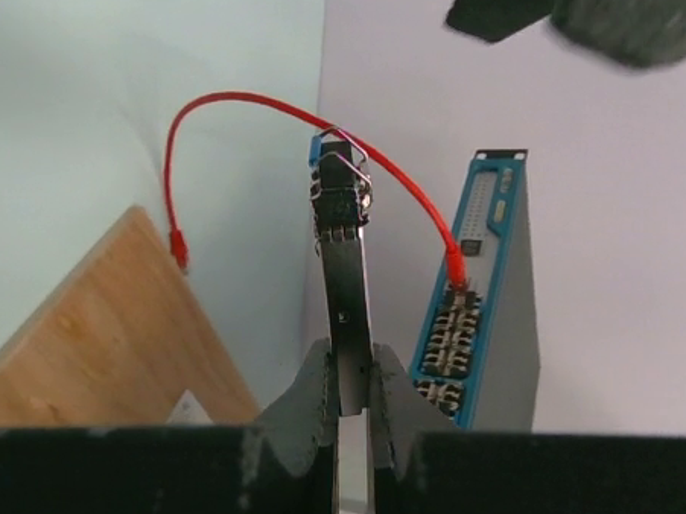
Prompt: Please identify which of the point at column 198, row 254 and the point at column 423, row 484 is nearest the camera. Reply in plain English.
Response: Closer: the point at column 423, row 484

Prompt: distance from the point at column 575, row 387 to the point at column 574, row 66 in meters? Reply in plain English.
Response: About 0.348 meters apart.

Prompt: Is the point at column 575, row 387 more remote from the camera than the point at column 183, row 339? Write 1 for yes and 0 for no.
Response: 1

